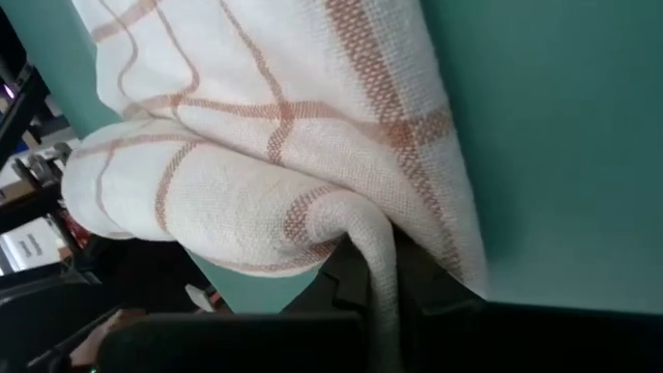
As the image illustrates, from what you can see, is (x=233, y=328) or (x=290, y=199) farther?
(x=290, y=199)

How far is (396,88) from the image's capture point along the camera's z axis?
0.09m

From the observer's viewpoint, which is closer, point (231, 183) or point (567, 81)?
point (567, 81)

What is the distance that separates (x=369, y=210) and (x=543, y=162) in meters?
0.05

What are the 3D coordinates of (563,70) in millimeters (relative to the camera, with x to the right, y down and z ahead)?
(50, -25, 72)

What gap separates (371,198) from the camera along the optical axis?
10.0 centimetres

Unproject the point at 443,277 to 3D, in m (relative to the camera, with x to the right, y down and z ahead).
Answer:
(0.024, 0.019, 0.073)

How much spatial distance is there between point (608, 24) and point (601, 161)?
0.093ft

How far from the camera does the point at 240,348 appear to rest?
0.04m

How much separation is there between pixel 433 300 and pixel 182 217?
111mm

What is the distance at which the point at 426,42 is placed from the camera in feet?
0.29

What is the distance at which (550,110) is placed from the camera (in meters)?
0.08

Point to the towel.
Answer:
(259,123)

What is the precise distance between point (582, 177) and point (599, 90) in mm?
21

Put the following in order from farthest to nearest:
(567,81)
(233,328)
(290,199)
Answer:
(290,199), (567,81), (233,328)

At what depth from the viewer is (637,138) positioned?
6.8 cm

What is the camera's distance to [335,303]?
0.06 meters

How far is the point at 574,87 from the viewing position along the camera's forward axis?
2.83 inches
